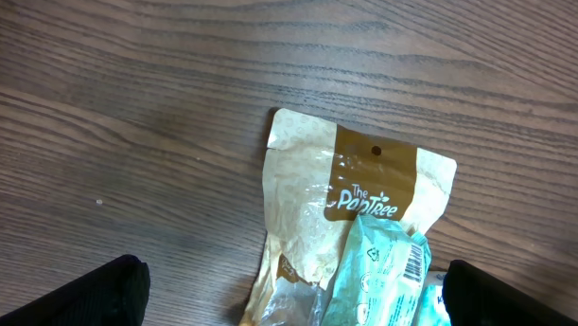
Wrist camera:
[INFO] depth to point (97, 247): 8.8 inches.
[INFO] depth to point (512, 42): 9.0 inches.
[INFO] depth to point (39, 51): 7.6 inches.
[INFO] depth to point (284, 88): 8.5 inches.
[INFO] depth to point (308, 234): 7.7 inches.
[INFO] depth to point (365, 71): 8.7 inches.
